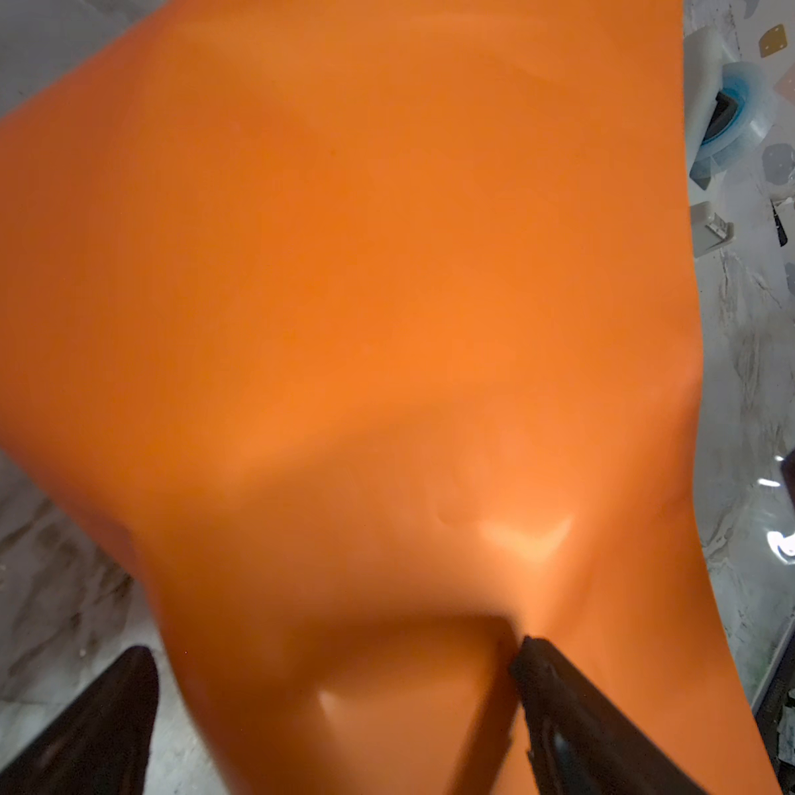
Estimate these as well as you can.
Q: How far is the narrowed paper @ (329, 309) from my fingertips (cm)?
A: Looks like 7.0 cm.
